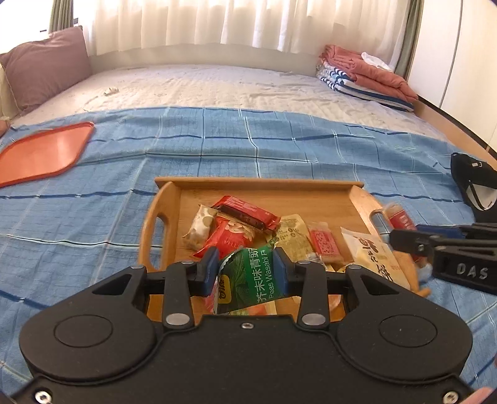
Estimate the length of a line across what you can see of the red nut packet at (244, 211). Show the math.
Real span ≈ 9.1 cm
Edges: (219, 200), (276, 226)
Span in pixels = √((276 - 219)² + (226 - 200)²) = 63 px
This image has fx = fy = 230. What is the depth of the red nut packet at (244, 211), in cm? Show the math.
Depth = focal length × real span / span in pixels = 230 × 9.1 / 63 = 33.2 cm
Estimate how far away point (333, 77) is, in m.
1.121
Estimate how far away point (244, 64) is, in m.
1.261
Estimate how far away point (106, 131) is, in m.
0.495
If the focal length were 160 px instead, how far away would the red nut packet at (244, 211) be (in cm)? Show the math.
Depth = focal length × real span / span in pixels = 160 × 9.1 / 63 = 23.1 cm
